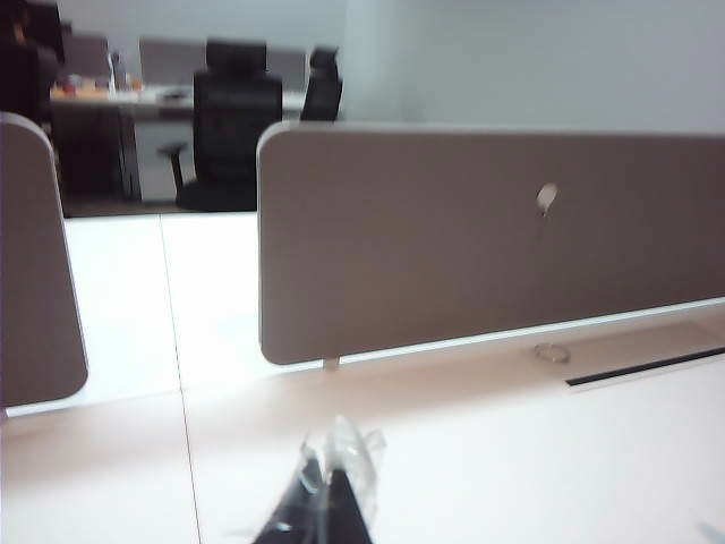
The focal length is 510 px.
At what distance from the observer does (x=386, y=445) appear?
0.601m

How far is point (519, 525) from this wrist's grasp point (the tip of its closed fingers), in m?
0.496

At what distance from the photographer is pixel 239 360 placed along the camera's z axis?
73.3 centimetres

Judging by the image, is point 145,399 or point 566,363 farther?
point 566,363

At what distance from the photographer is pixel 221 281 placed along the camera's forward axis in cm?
95.9

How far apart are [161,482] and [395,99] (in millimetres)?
3182

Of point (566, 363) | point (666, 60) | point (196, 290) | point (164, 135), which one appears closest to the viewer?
point (566, 363)

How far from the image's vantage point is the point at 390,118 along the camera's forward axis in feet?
11.449

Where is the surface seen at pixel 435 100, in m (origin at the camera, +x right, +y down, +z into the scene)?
(0.346, -0.944, 2.810)

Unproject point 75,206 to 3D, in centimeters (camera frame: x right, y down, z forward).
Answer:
(-202.9, -45.5, 353.7)

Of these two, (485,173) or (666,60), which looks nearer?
(485,173)

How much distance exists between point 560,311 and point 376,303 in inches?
13.50

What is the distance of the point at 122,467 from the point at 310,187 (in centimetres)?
36.2

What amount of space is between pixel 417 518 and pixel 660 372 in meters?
0.495

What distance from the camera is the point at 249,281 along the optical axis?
3.177ft

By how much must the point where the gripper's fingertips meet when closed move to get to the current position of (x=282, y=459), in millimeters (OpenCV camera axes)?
(-89, 168, 474)

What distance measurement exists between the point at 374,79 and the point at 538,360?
335.4 centimetres

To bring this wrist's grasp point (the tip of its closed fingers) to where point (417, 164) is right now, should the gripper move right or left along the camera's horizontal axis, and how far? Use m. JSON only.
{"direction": "right", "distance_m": 0.065}

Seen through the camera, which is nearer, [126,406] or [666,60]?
[126,406]

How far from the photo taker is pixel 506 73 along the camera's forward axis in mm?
2137

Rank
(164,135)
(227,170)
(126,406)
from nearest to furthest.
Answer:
1. (126,406)
2. (227,170)
3. (164,135)

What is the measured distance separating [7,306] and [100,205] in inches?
135.60

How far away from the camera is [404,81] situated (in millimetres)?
3217

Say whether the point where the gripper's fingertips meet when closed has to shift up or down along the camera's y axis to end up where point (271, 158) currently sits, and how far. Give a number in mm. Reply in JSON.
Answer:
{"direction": "up", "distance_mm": 164}

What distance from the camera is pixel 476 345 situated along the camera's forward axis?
0.824 m

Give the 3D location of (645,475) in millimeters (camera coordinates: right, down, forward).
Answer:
(312, 231, 590)

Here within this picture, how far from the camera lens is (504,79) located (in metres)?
2.157
